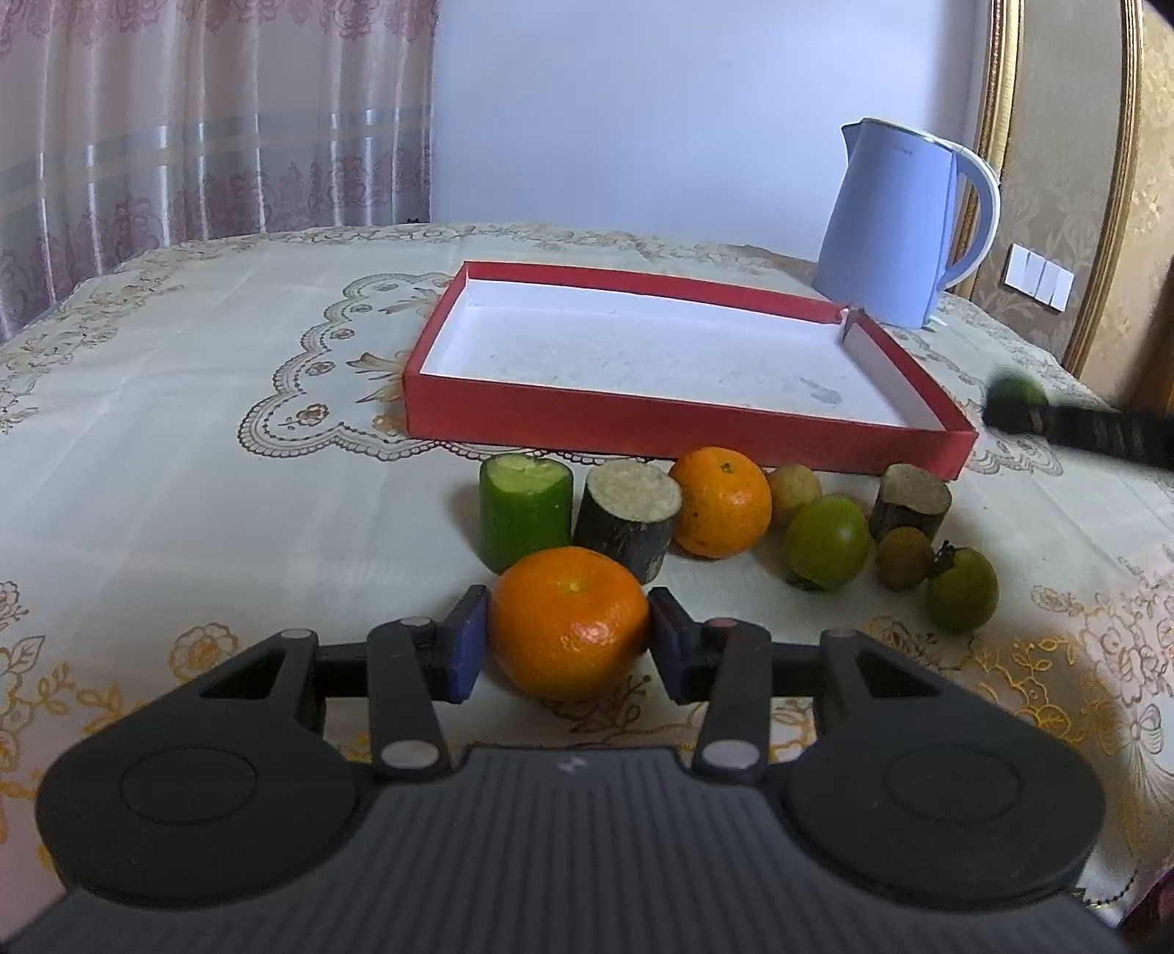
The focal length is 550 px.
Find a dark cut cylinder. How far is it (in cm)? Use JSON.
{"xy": [628, 525], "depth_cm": 17.6}
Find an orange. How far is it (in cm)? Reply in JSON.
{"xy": [571, 621], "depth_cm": 12.9}
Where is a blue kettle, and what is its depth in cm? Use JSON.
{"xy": [892, 221], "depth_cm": 48.3}
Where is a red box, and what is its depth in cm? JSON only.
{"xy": [690, 430], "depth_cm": 24.8}
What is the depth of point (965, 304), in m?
0.74
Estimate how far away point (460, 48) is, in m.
1.02
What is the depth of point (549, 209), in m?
1.20
